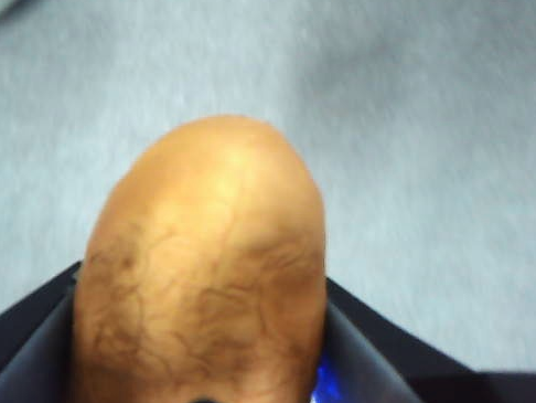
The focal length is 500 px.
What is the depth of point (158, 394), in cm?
8.5
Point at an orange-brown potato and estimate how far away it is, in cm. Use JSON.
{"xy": [201, 299], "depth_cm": 8.4}
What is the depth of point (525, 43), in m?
0.264
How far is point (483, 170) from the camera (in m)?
0.271
